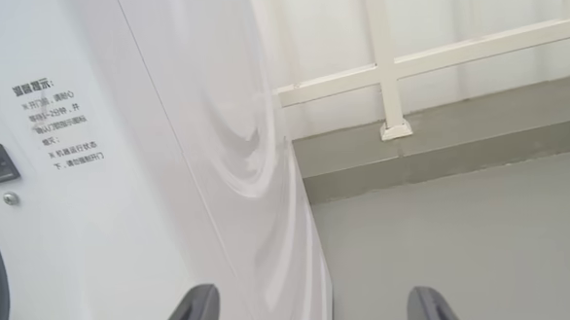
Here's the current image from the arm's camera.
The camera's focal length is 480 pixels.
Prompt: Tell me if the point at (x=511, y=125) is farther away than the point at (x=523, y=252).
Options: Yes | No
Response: Yes

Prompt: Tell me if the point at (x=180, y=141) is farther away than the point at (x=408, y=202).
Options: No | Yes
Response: No

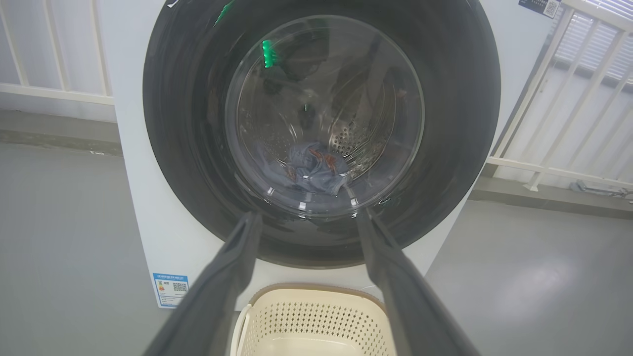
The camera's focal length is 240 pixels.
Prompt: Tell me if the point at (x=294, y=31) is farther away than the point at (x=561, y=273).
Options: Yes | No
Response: No

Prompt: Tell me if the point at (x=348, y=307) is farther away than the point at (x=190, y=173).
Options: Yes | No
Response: Yes

